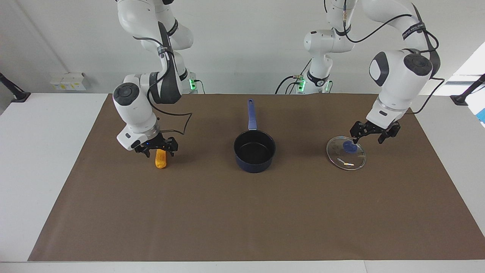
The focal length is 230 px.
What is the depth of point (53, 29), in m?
1.58
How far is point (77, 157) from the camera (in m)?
1.00
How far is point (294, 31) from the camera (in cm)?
163.2
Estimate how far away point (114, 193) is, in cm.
90.9
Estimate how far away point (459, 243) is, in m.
0.82
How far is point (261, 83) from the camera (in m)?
2.02
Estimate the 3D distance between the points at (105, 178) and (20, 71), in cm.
164.3
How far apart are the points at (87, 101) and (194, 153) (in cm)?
66.5
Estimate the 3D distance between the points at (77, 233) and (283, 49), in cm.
163.4
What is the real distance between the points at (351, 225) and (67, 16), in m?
2.01
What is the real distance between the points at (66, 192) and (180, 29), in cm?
83.7
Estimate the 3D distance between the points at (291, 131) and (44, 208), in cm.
103.9
